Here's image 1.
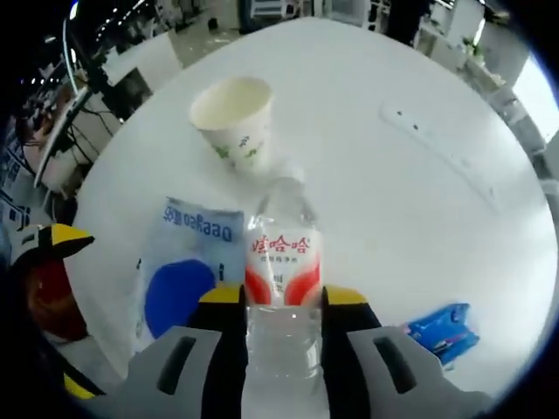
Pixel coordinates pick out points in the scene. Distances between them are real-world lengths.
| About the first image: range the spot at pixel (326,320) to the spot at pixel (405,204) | 0.158 meters. |
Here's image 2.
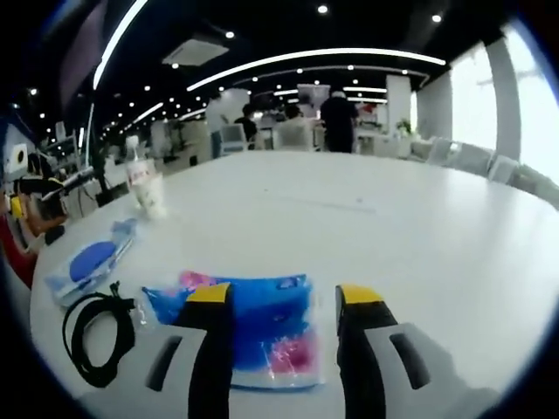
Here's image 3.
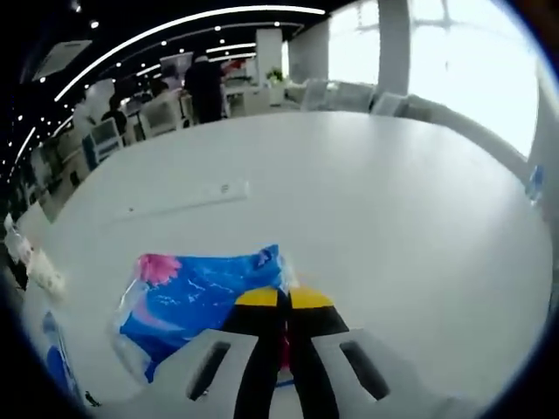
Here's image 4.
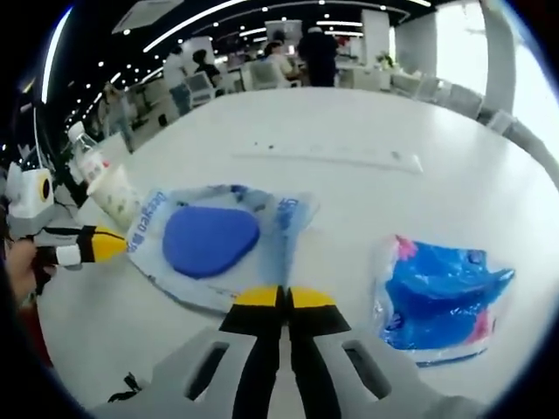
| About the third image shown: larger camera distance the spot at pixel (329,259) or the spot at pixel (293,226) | The spot at pixel (293,226). |
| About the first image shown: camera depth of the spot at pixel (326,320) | 0.076 meters. |
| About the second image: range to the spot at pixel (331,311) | 0.133 meters. |
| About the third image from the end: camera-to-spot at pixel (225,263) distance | 0.196 meters. |
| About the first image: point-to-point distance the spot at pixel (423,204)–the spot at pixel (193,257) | 0.250 meters. |
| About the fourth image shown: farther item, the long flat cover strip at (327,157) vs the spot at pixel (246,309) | The long flat cover strip at (327,157). |
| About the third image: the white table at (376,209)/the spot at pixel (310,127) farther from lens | The spot at pixel (310,127). |
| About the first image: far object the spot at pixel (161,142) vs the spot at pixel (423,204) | The spot at pixel (161,142). |
